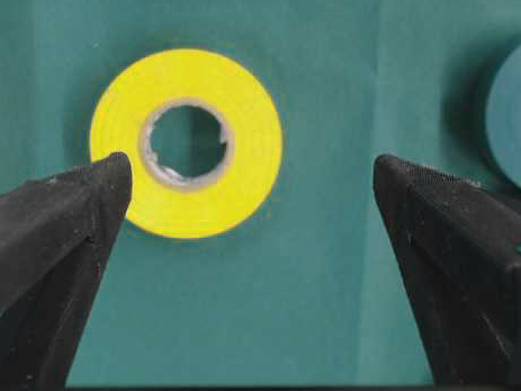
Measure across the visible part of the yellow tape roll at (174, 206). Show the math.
Physical span ≈ 7.4 cm
Opposite edges: (139, 61), (238, 222)
Span in pixels = √((238 − 139)² + (222 − 61)²) = 189 px
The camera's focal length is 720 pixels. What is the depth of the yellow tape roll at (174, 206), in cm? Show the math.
Distance from the camera = focal length × physical span / span in pixels = 720 × 7.4 / 189 = 28.2 cm
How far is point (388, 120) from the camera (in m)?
0.303
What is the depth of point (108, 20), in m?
0.294
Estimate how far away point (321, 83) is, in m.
0.300
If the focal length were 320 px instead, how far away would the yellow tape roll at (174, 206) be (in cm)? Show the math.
Distance from the camera = focal length × physical span / span in pixels = 320 × 7.4 / 189 = 12.5 cm
